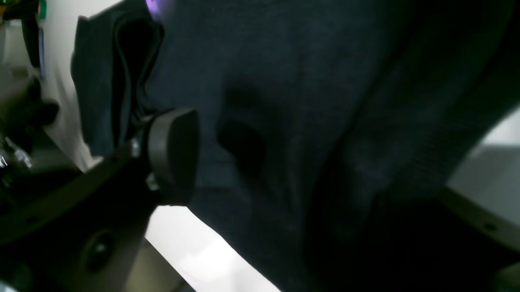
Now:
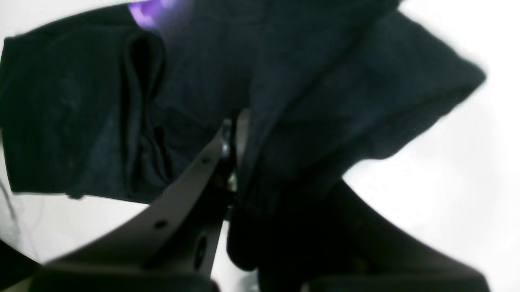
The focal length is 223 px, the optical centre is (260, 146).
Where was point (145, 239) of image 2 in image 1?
on the gripper
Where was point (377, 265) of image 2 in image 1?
on the gripper
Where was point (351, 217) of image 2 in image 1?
on the gripper
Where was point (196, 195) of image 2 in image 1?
on the gripper
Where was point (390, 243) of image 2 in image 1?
on the gripper
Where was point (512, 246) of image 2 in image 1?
out of view
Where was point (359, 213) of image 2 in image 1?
on the gripper
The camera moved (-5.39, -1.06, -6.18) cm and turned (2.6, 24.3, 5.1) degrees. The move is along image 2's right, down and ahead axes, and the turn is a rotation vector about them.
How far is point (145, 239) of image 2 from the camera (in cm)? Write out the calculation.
In image 1: it moves with the camera, so can't triangulate
Estimated depth ≈ 5.0 cm
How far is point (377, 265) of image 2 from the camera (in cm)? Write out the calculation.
In image 1: it moves with the camera, so can't triangulate
Estimated depth ≈ 4.6 cm
